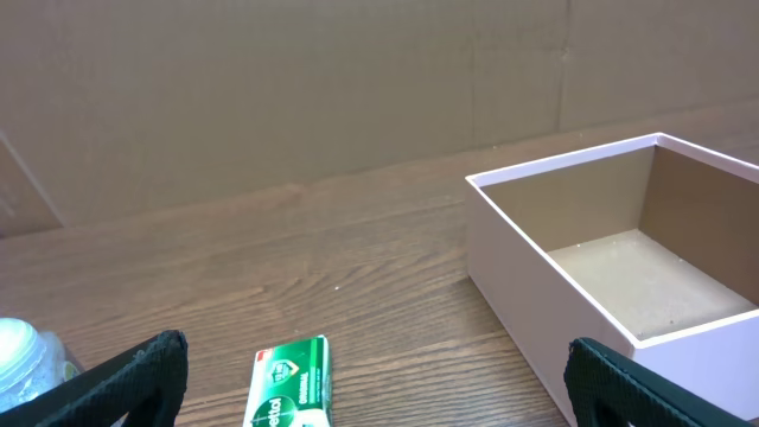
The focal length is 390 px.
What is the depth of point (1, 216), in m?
0.57
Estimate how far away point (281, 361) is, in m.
0.28
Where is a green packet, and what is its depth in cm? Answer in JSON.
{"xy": [291, 383], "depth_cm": 25.6}
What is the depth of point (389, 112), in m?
0.58
